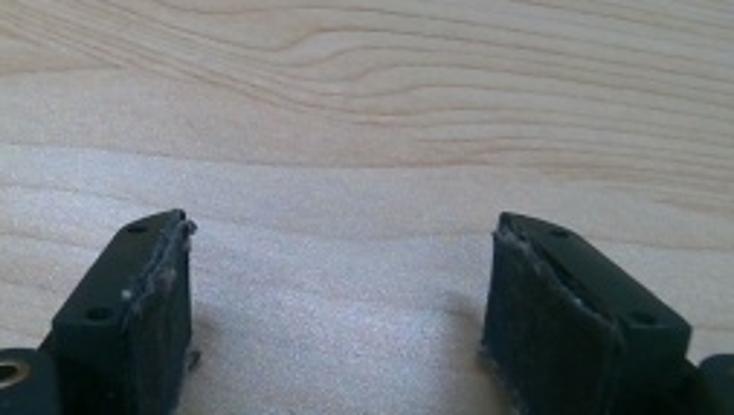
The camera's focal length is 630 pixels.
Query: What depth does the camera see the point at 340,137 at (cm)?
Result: 13.0
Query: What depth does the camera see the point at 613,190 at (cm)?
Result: 13.0
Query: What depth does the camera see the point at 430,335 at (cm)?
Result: 10.9
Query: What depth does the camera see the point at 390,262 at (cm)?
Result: 11.5
